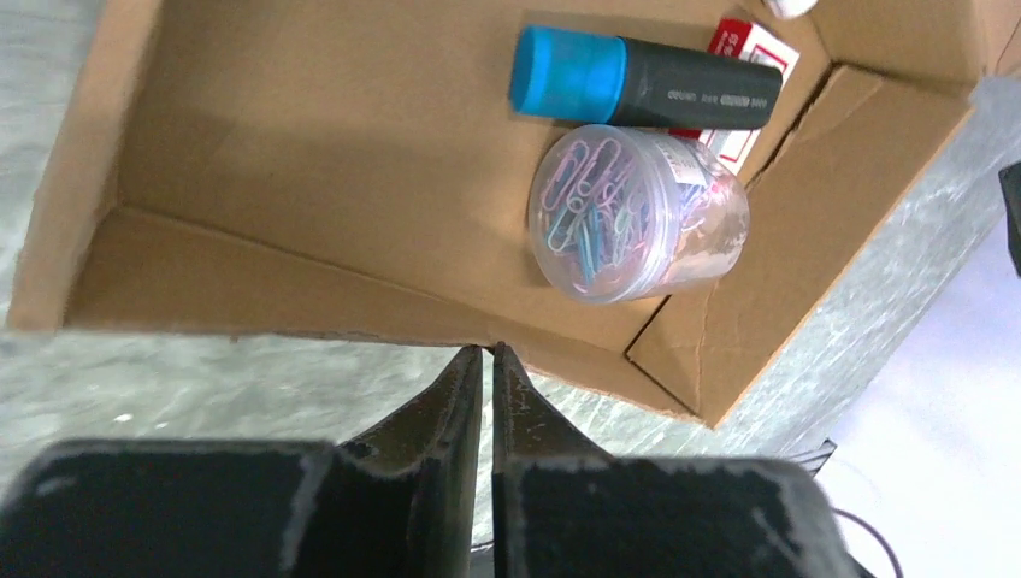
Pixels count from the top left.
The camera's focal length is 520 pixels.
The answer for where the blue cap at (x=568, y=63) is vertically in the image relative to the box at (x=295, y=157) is up.
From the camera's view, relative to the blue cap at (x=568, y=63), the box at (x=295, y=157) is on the left.
